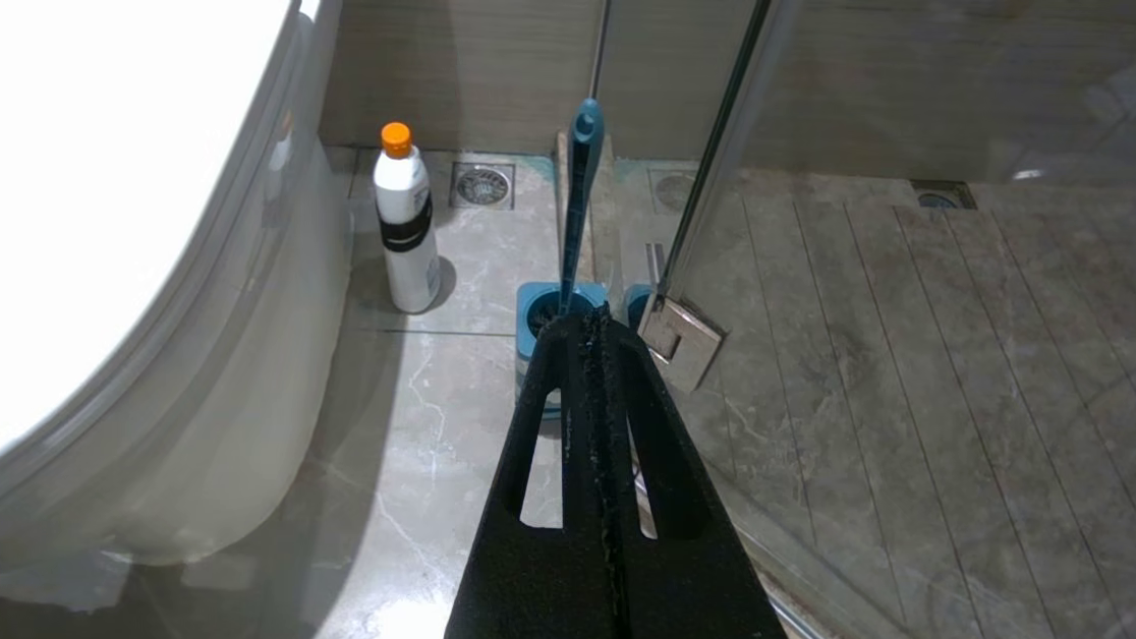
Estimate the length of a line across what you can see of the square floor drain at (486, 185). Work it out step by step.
Real size ≈ 8.6 cm
Edges: (452, 184), (513, 187)
Apparent size = √((513 - 452)² + (187 - 184)²) = 61 px
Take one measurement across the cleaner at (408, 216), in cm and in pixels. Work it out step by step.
Real size ≈ 5.6 cm
Edges: (380, 220), (431, 213)
Apparent size = √((431 - 380)² + (220 - 213)²) = 51 px
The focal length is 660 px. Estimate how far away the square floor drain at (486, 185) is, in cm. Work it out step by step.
Distance = focal length · real size / apparent size = 660 · 8.6 / 61 = 93.0 cm
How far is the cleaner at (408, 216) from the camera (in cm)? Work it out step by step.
Distance = focal length · real size / apparent size = 660 · 5.6 / 51 = 72.5 cm
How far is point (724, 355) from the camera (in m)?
0.487
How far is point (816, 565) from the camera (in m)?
0.612
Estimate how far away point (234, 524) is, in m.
0.639
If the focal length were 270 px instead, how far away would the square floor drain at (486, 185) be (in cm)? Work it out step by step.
Distance = focal length · real size / apparent size = 270 · 8.6 / 61 = 38.1 cm
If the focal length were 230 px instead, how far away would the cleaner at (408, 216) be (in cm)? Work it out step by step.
Distance = focal length · real size / apparent size = 230 · 5.6 / 51 = 25.3 cm
